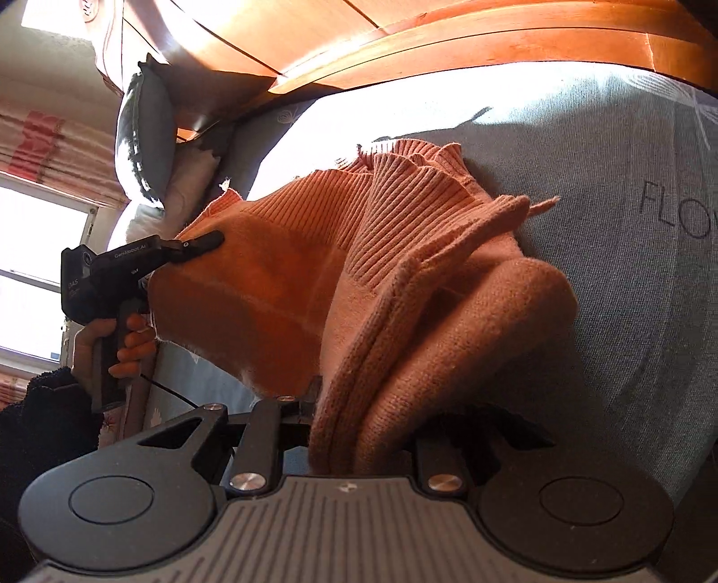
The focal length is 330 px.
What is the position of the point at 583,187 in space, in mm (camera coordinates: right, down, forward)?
(158, -81, 173)

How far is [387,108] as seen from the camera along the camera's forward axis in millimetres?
346

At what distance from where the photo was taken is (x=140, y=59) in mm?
542

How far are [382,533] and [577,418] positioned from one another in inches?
6.61

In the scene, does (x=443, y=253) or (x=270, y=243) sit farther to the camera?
(x=270, y=243)

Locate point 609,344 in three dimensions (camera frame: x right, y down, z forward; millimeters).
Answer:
(149, 20, 147)

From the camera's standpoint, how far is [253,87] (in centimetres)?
53.7

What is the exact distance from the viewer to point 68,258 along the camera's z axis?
26.0 cm

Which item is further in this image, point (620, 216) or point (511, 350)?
point (620, 216)

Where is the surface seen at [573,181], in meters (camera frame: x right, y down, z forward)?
(0.155, -0.086, 0.179)

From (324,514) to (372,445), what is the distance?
0.04m

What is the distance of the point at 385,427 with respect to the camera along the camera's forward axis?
0.08 metres

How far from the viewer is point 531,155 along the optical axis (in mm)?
206

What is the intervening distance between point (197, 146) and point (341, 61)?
614 mm

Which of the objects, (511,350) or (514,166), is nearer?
(511,350)

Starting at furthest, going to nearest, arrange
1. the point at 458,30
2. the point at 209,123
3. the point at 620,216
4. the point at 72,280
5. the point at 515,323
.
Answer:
the point at 209,123 → the point at 72,280 → the point at 458,30 → the point at 620,216 → the point at 515,323

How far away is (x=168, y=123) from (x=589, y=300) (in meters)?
0.94

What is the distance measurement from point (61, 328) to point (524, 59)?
2.96 meters

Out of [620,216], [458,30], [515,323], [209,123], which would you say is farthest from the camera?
[209,123]

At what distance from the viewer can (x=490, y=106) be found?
24.1cm

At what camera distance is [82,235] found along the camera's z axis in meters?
1.84

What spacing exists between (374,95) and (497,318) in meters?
0.41

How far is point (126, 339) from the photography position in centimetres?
28.7
